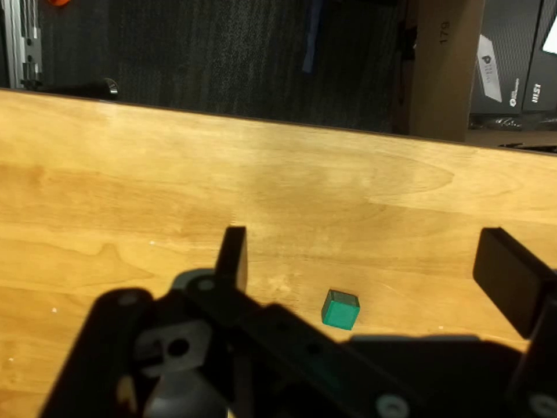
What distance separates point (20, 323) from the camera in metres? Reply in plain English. About 0.526 m.
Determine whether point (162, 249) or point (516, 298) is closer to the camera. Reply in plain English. The closer one is point (516, 298).
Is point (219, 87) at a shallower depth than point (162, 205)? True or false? false
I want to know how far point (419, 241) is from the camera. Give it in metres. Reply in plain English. 0.471 m or so.
